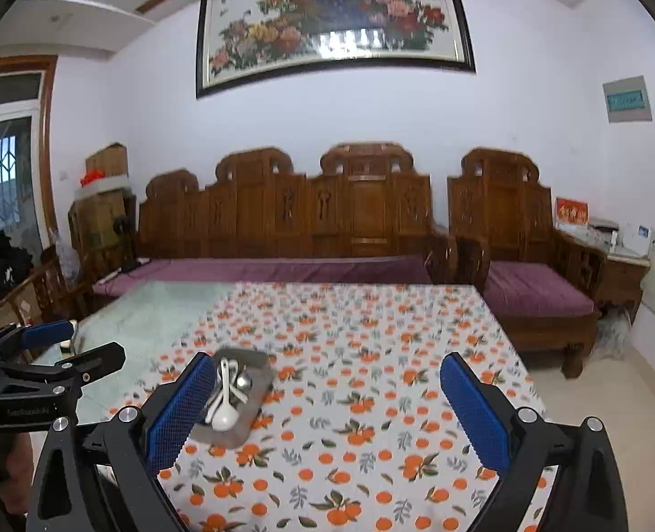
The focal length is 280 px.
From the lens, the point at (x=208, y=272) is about 58.5 inches away.
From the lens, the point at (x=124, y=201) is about 72.2 inches away.
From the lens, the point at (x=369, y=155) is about 58.0 inches away.
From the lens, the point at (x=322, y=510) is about 10.1 inches away.
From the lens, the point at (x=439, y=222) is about 59.9 inches away.
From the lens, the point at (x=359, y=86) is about 54.1 inches away.
